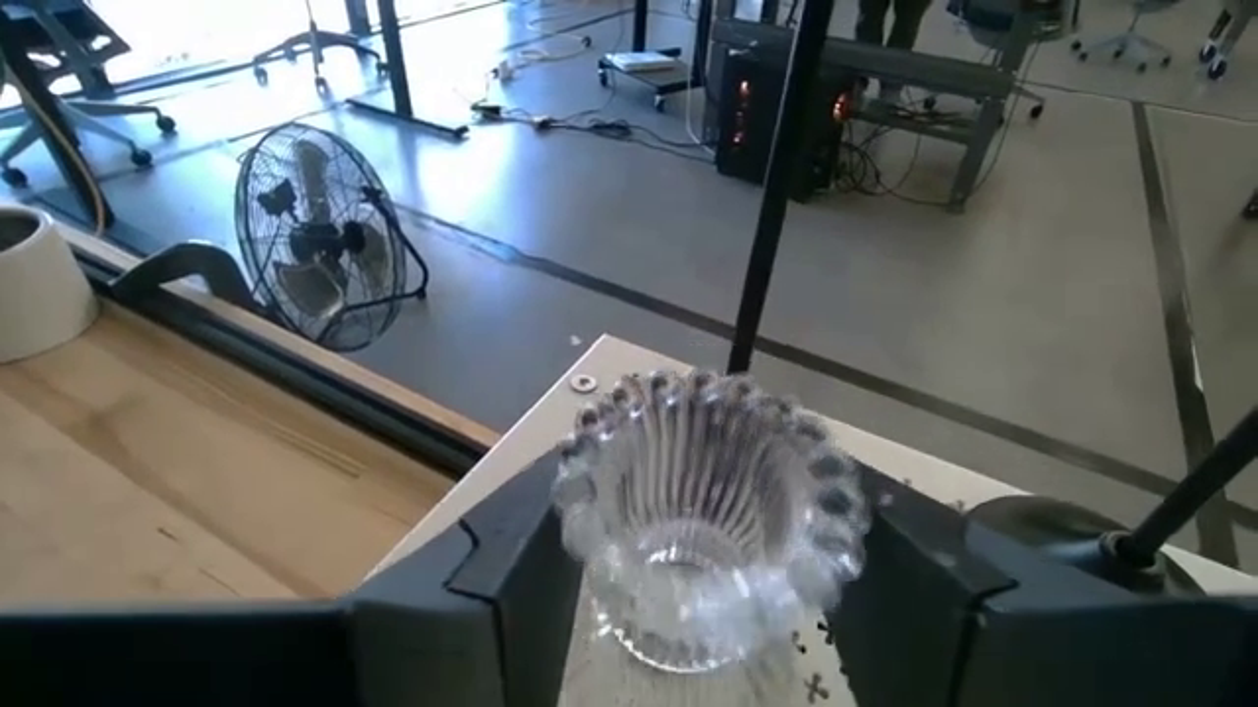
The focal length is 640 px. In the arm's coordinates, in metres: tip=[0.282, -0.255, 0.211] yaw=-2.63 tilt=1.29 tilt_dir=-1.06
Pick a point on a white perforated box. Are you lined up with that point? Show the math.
White perforated box: pixel (771, 674)
Going straight down, the gripper lands: below the picture
Offset right in the picture ≈ 0.021 m
Offset up in the picture ≈ -0.004 m
Picture right, in the arm's axes = (cos(yaw), sin(yaw)) = (cos(-2.63), sin(-2.63)) = (-0.872, -0.490)
Picture up, in the arm's axes = (-sin(yaw), cos(yaw)) = (0.490, -0.872)
Move = offset right × picture right + offset up × picture up = 0.021 × (-0.872, -0.490) + (-0.004) × (0.490, -0.872) = (-0.020, -0.007) m
New position = tip + move = (0.282, -0.255) + (-0.020, -0.007) = (0.262, -0.262) m
Length of the move = √((-0.020)² + (-0.007)²) = 0.021 m
Lined up (within 0.02 m)? 0.021 ≥ 0.02, so no
